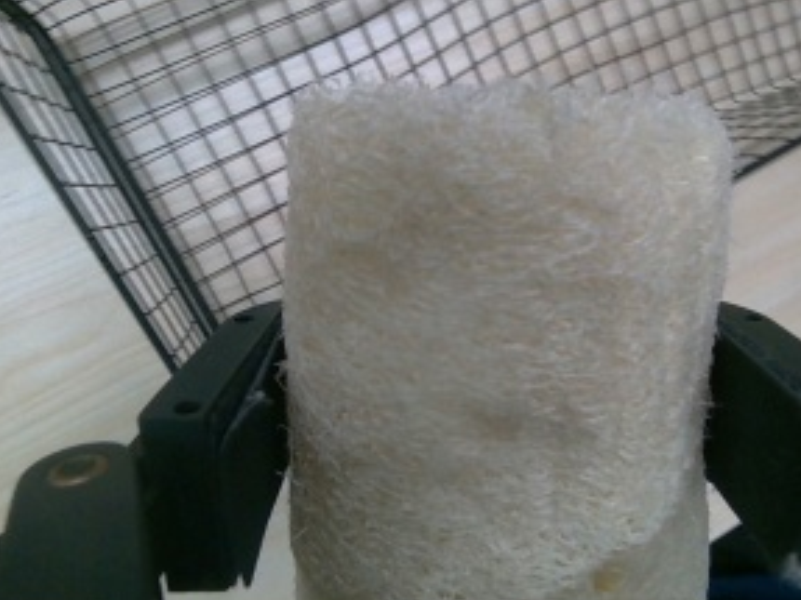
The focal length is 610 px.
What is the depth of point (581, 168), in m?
0.066
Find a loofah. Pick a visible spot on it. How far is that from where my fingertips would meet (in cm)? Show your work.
Where the fingertips would meet: at (484, 341), depth ≈ 11.4 cm
Loofah: at (503, 358), depth ≈ 7.1 cm
Forward = object depth - fingertip depth = 7.1 - 11.4 = -4.3 cm
Right of the fingertips ≈ -0.1 cm
Down from the fingertips ≈ -0.1 cm
Straight-line distance = sqrt(forward^2 + right^2 + down^2) = sqrt((-4.3)^2 + (-0.1)^2 + (-0.1)^2) = 4.3 cm
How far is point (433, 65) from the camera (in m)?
0.256
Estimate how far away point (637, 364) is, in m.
0.073
